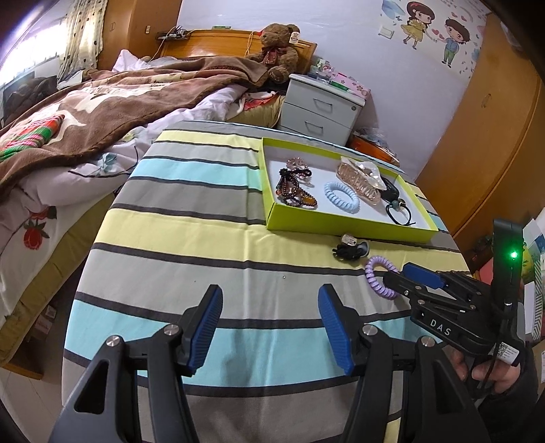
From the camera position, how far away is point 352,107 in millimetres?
832

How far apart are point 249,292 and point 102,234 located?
15.2cm

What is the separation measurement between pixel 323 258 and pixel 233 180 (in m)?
0.140

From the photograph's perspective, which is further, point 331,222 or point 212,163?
point 212,163

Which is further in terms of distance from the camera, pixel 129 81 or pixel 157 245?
pixel 129 81

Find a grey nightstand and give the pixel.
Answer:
[320,106]

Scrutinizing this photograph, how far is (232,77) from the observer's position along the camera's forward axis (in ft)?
2.282

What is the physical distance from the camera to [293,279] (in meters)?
0.181

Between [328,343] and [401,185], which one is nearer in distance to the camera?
[328,343]

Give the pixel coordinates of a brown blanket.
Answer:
(102, 112)

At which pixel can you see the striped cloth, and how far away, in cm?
(204, 222), 19.7 cm

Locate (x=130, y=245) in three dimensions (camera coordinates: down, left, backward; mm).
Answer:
(10, 124, -158)

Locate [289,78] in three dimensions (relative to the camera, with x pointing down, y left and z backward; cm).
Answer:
(-81.8, -10.6, -87.4)

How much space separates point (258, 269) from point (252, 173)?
0.142 meters

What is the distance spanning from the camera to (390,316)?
0.176m

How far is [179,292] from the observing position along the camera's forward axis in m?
0.147

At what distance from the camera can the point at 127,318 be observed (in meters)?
0.120

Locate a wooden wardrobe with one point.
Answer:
[484,136]

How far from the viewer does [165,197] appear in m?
0.205

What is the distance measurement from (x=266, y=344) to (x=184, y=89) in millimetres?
937

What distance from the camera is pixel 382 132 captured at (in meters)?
1.166
